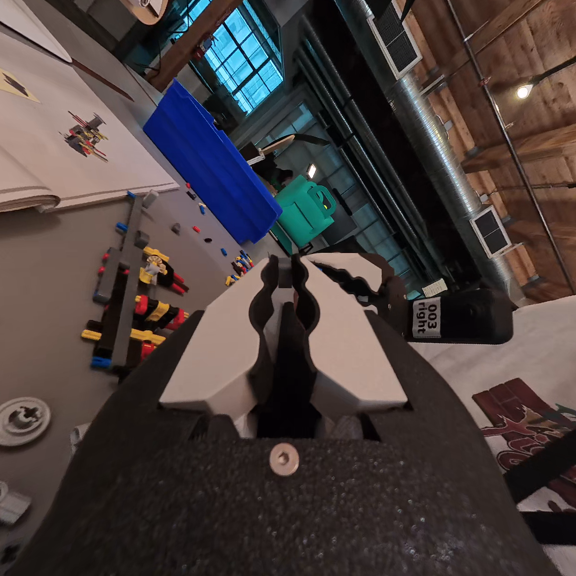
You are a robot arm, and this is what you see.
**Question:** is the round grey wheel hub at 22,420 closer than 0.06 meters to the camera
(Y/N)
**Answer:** N

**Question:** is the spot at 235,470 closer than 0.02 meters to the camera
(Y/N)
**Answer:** N

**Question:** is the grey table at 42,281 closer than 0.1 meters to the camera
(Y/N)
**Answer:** N

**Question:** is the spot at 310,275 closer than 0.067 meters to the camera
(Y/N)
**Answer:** N

